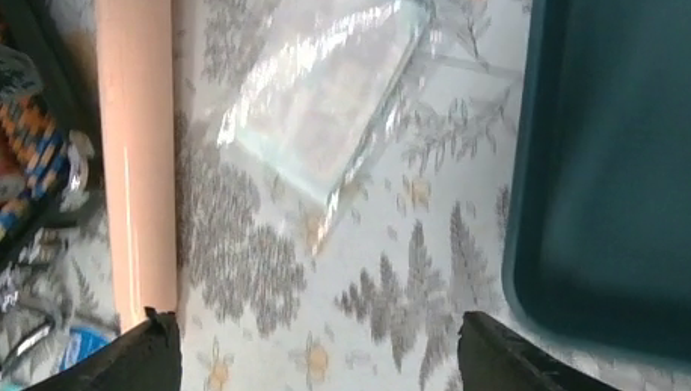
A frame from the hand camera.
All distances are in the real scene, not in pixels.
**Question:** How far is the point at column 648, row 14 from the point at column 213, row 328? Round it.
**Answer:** ~0.23 m

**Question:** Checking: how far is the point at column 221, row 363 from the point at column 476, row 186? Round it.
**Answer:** ~0.16 m

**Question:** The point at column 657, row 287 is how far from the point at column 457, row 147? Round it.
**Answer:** ~0.09 m

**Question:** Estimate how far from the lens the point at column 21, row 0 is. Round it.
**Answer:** ~0.35 m

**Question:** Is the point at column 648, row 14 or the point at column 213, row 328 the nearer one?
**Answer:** The point at column 648, row 14

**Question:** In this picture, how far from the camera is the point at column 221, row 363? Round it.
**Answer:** ~0.32 m

